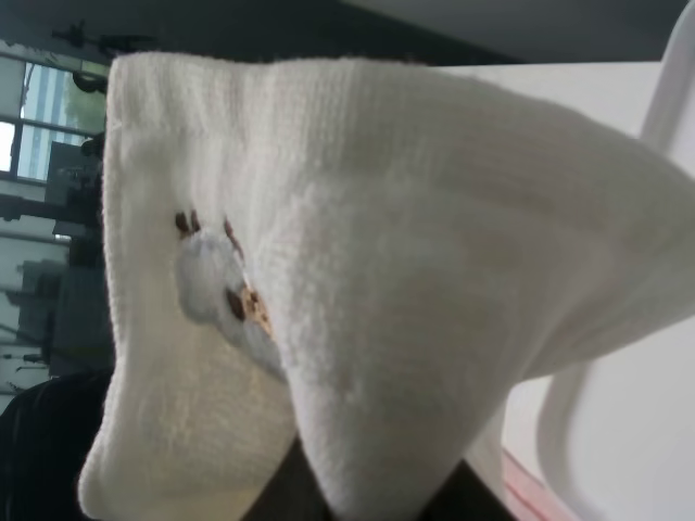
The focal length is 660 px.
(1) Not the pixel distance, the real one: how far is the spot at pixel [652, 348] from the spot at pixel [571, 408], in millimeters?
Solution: 60 mm.
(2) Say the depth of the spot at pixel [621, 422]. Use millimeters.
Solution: 313 mm.
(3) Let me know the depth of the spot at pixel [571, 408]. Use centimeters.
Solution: 34.3 cm.
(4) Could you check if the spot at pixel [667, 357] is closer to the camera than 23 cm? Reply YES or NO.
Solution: NO.
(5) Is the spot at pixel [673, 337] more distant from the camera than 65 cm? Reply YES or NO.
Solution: NO.
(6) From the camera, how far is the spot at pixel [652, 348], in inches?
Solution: 11.8 in.
